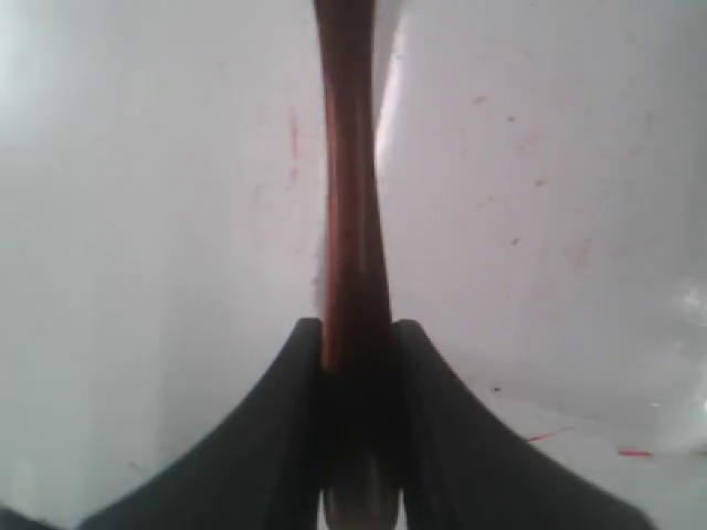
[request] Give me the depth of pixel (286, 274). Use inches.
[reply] 11.5 inches.
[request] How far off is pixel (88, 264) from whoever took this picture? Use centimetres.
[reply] 34.8 centimetres.
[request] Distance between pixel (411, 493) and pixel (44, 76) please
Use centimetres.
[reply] 36.0 centimetres.
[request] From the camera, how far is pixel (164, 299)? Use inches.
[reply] 12.9 inches.
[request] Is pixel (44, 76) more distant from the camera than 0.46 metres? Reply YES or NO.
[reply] NO.
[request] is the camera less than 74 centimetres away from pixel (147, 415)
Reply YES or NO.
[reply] YES.
